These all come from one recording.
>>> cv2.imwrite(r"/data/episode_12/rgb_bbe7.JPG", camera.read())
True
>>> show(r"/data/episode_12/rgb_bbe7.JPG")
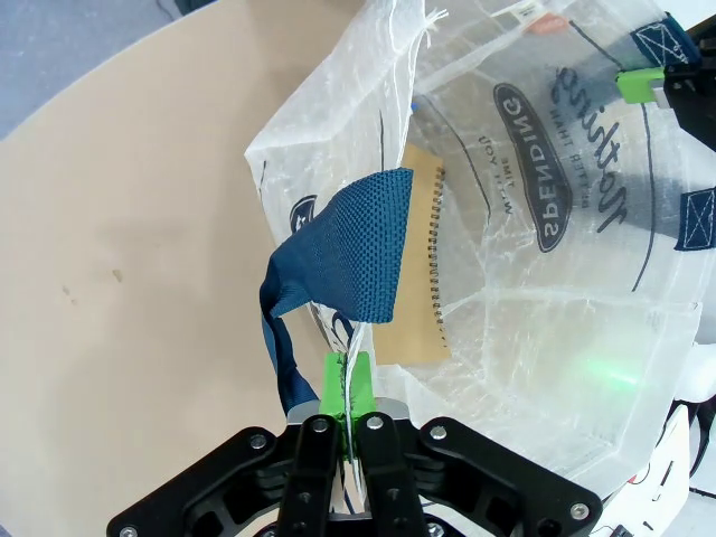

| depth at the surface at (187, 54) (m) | 0.328 |
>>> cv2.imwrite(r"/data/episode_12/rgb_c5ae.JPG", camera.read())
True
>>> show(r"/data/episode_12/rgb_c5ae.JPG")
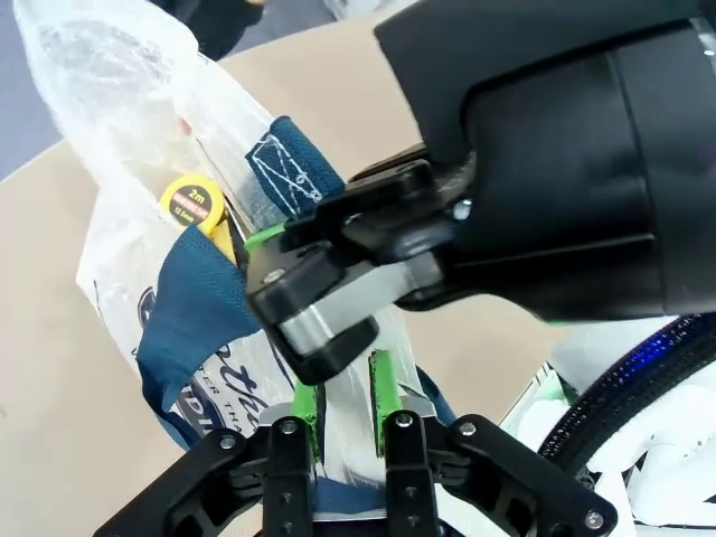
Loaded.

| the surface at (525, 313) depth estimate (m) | 0.581 |
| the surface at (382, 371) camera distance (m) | 0.134 |
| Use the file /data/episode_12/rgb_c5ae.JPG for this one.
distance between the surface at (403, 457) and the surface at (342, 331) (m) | 0.035 |
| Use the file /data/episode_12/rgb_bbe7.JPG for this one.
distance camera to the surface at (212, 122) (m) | 0.344 |
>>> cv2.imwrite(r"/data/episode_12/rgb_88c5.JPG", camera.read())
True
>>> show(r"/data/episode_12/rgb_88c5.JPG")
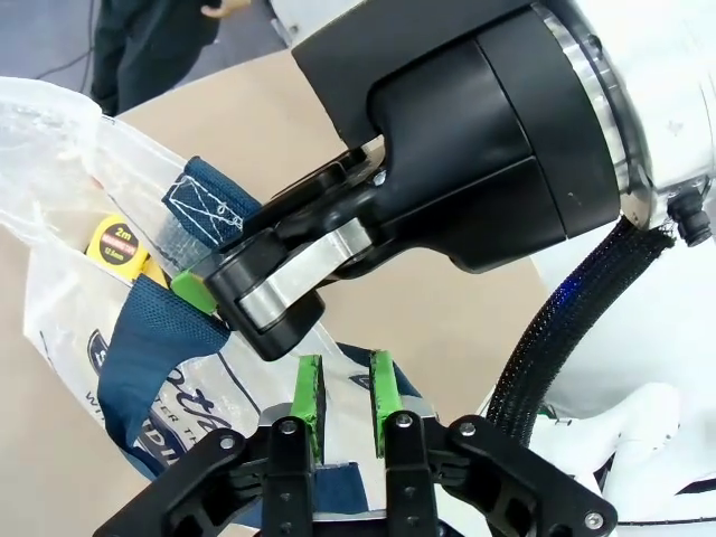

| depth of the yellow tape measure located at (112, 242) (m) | 0.328 |
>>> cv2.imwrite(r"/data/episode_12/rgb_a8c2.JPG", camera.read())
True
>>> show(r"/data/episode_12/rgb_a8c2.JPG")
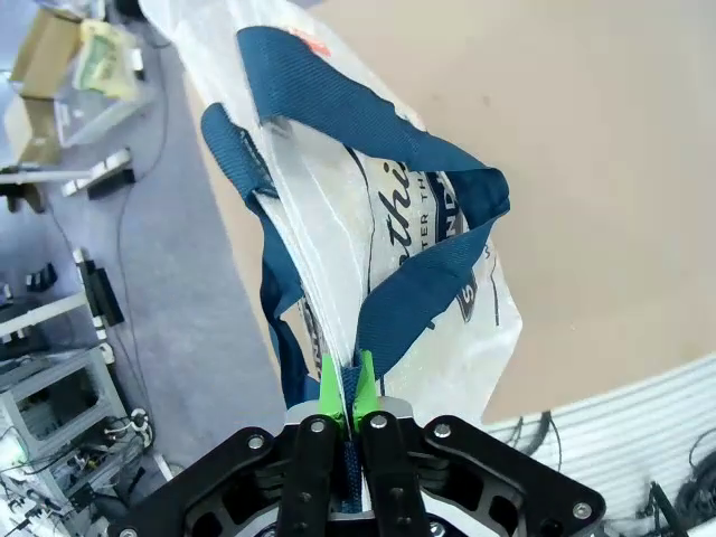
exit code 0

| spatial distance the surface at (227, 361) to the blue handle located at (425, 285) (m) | 1.664 |
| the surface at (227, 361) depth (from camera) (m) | 1.701 |
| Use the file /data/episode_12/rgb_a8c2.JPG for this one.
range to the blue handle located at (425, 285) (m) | 0.198 |
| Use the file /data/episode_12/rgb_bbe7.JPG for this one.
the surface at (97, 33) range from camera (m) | 1.013 |
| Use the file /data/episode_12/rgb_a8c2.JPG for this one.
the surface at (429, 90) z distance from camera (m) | 0.444 |
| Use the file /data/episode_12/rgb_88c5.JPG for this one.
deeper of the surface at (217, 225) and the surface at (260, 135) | surface at (260, 135) |
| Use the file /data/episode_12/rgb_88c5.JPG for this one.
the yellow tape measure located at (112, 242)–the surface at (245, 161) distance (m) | 0.183 |
